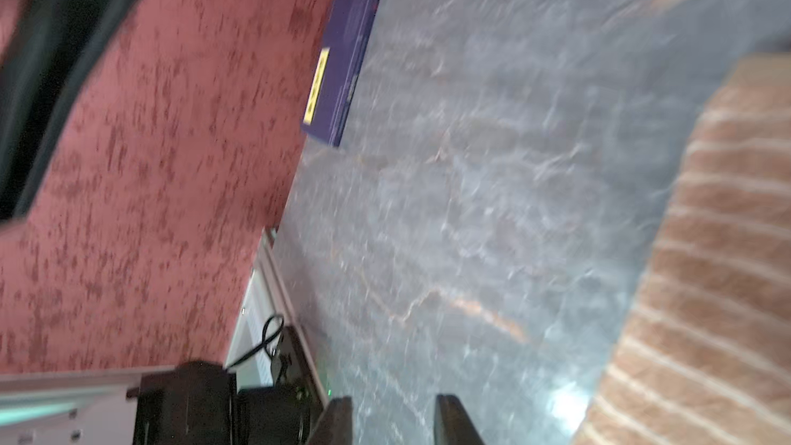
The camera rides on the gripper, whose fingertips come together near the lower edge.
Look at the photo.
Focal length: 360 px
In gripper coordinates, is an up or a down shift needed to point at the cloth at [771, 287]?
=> Move the gripper up.
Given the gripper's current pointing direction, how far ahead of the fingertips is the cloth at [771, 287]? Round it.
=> 3 centimeters or so.
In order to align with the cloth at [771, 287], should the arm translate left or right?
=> Right.
